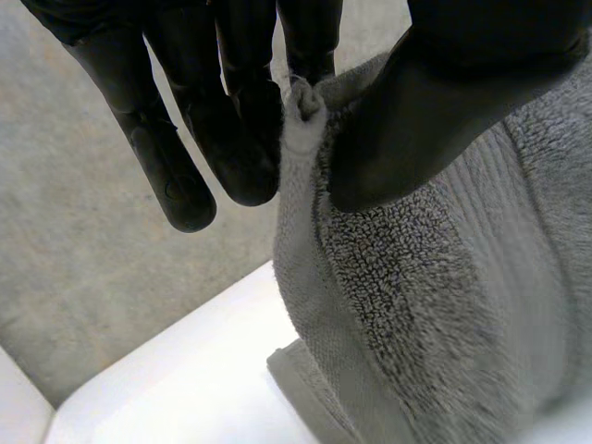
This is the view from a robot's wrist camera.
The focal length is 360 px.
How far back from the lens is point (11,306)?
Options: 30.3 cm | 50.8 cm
50.8 cm
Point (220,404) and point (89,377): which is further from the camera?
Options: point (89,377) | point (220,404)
point (89,377)
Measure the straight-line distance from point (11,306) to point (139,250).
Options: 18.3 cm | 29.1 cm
18.3 cm
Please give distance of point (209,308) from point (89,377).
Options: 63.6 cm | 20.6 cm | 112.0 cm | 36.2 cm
20.6 cm
